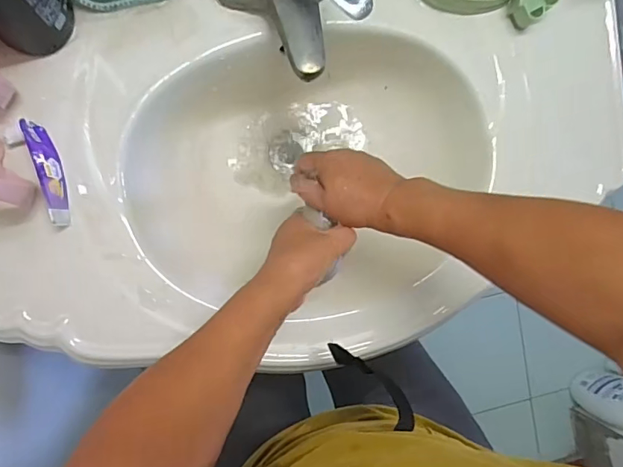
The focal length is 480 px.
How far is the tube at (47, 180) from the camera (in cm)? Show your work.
Edges: (32, 121), (68, 225)
True span ~ 10.7 cm
Span in the image = sqrt((68 - 32)**2 + (225 - 121)**2) = 110 px
Depth = focal length * true span / span in the image = 480 * 10.7 / 110 = 46.7 cm
